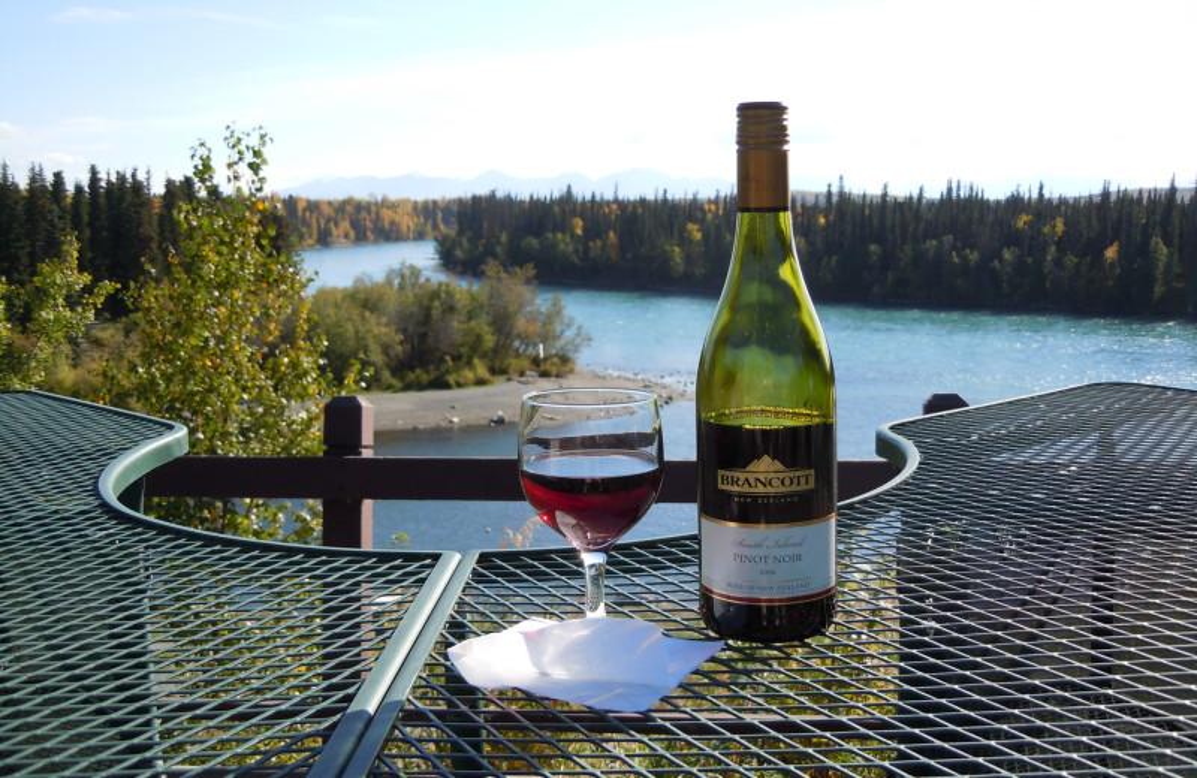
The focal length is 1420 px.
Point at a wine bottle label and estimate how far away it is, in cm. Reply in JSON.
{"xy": [766, 512], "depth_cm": 79.2}
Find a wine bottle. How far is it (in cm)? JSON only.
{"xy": [763, 418], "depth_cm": 87.2}
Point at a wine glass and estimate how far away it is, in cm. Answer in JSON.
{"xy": [591, 467], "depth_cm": 83.7}
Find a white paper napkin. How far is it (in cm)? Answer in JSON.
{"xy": [584, 660], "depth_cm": 76.3}
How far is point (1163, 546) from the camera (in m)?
0.95
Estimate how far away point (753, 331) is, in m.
0.89
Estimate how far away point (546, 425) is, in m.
0.85
